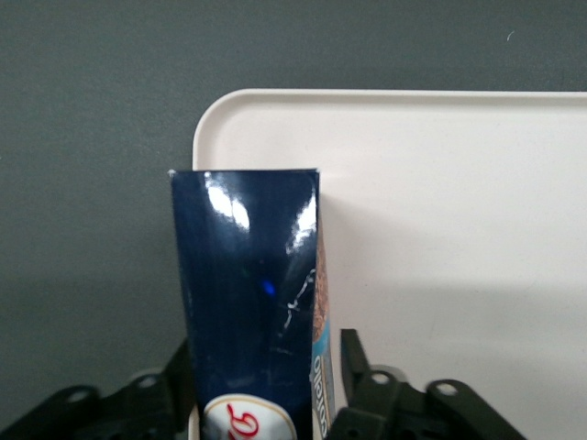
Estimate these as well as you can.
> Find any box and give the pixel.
[249, 276]
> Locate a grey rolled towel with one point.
I can't spot any grey rolled towel.
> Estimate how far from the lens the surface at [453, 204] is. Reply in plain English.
Looks like 20.5 cm.
